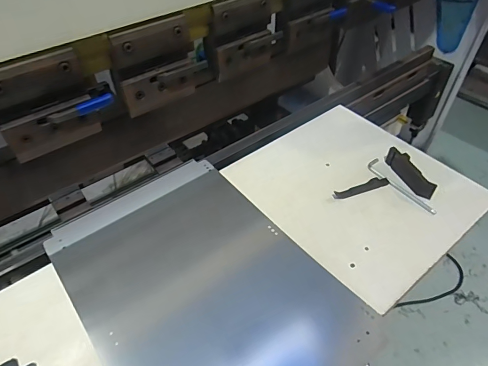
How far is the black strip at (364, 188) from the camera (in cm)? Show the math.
Endpoints: (333, 196), (387, 179)
Actual size ≈ 14.0 cm
Size in pixels = √((387 - 333)² + (196 - 179)²) = 57 px
Focal length ≈ 370 px
Depth = focal length · actual size / size in pixels = 370 · 14.0 / 57 = 90.9 cm
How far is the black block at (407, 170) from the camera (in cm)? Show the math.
Endpoints: (389, 150), (432, 196)
Actual size ≈ 15.5 cm
Size in pixels = √((432 - 389)² + (196 - 150)²) = 63 px
Depth = focal length · actual size / size in pixels = 370 · 15.5 / 63 = 91.0 cm
